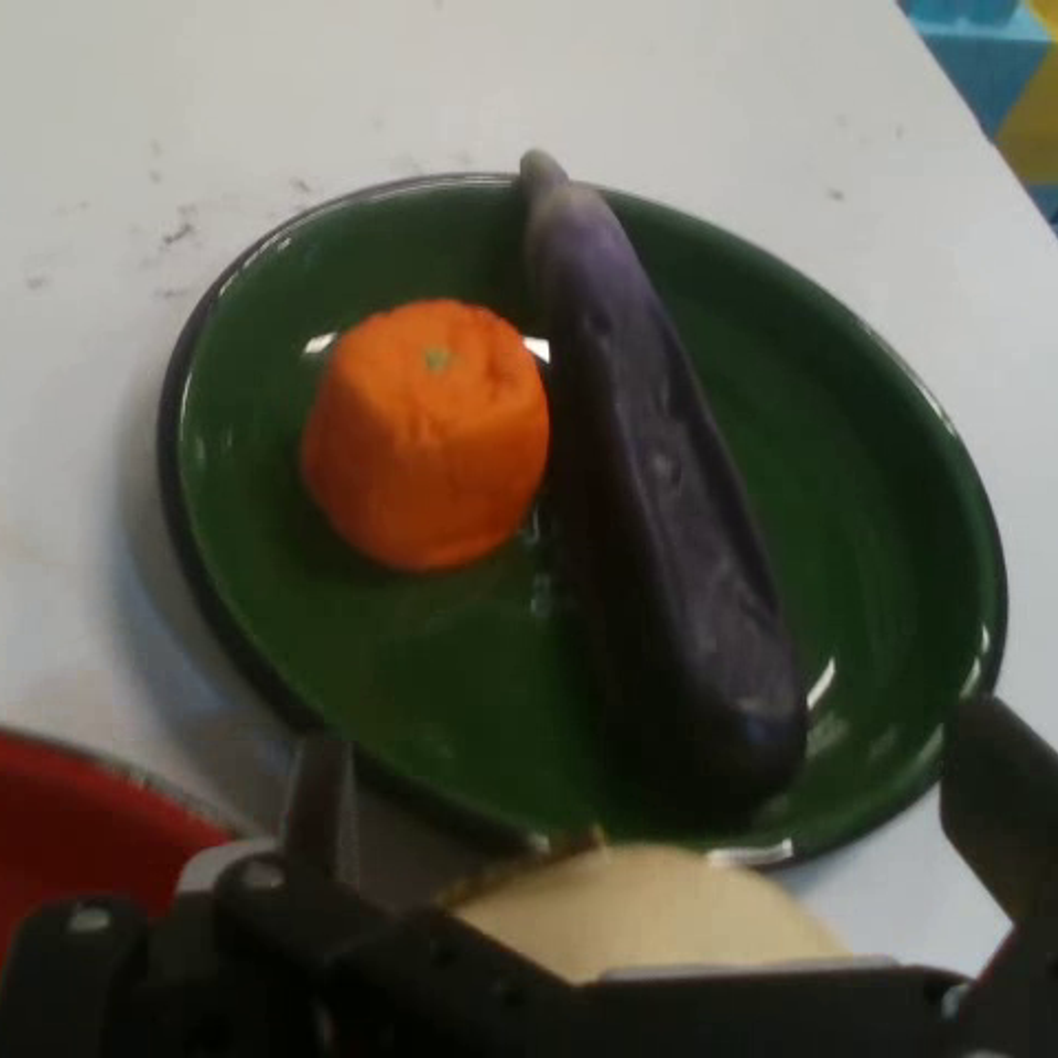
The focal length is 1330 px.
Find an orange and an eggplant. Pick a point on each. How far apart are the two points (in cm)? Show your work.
Orange: pixel (426, 435), depth: about 31.9 cm
Eggplant: pixel (662, 541), depth: about 32.2 cm
Gap in the image plane: about 6.2 cm
Depth gap = 32.2 - 31.9 = 0.3 cm
Straight-line distance = sqrt(gap in the image plane^2 + depth gap^2) = sqrt(6.2^2 + 0.3^2) = 6.2 cm
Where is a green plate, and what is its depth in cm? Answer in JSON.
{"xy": [450, 673], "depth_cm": 33.4}
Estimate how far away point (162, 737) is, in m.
0.31
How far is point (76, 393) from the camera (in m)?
0.37
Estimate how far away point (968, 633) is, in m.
0.34
